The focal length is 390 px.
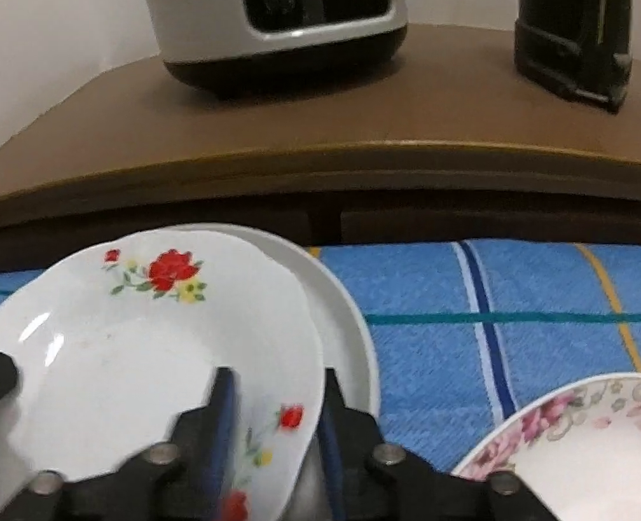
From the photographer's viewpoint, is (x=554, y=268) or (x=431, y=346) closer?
(x=431, y=346)

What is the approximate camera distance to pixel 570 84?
9.19 inches

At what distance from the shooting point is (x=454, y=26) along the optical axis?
1.503 feet

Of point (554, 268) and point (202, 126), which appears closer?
point (554, 268)

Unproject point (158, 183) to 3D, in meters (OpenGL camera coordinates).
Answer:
(-0.094, 0.047, -0.213)

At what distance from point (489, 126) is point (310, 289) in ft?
0.46

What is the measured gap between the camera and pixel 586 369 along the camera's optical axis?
0.442 feet

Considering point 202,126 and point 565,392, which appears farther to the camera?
point 202,126

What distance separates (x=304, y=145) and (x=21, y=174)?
0.771 ft

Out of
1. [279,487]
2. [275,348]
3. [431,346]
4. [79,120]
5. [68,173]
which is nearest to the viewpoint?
[279,487]

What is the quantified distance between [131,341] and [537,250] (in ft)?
0.69

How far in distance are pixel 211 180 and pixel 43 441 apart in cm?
16.1

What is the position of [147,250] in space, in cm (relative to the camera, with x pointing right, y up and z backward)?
(-8.3, 0.5, -17.5)

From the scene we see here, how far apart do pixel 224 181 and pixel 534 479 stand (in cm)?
20.3

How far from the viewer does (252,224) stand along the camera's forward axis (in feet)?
0.76

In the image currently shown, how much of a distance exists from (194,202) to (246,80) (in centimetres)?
9.8

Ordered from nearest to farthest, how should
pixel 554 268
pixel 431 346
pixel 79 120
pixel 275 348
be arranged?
pixel 275 348 < pixel 431 346 < pixel 554 268 < pixel 79 120

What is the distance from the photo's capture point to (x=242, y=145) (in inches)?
8.11

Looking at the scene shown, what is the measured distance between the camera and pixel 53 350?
0.16 m

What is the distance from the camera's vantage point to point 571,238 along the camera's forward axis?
8.40 inches

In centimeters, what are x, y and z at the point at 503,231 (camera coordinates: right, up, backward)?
(11.1, 1.8, -21.7)

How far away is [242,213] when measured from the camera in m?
0.23

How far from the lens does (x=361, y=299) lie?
0.578 feet
